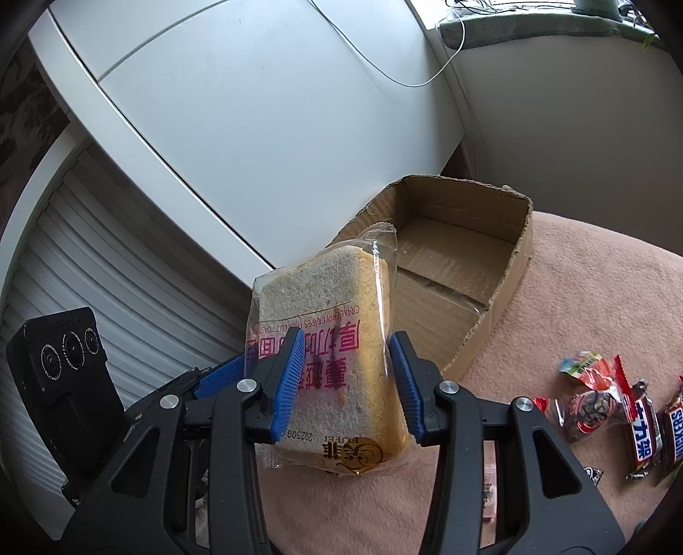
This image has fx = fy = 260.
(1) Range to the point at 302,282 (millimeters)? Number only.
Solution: 139
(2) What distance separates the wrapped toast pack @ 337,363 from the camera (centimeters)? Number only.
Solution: 10.8
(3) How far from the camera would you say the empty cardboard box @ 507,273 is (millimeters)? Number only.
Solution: 153
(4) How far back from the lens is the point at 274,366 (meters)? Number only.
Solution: 0.090
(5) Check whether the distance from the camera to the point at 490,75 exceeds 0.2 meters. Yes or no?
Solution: yes
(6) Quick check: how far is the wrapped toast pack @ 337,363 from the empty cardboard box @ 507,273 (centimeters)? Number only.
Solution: 12.8
